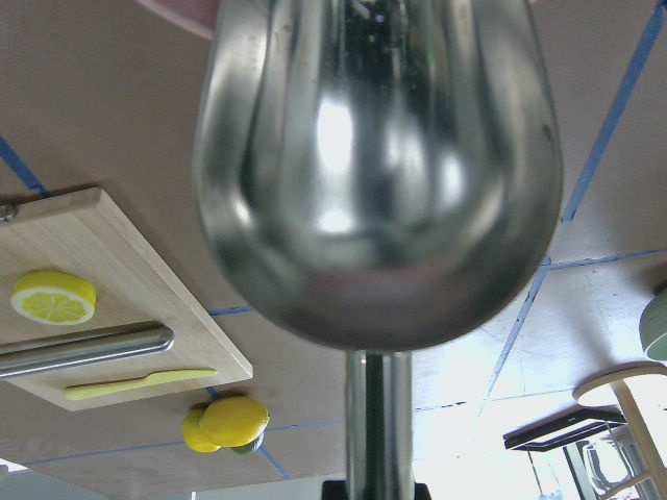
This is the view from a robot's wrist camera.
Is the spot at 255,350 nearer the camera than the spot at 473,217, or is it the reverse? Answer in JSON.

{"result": "spot at 473,217"}

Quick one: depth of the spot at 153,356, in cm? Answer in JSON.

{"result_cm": 50.8}

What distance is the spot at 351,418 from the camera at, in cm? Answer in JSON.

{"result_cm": 10.2}

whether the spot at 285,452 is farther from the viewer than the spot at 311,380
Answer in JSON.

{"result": true}

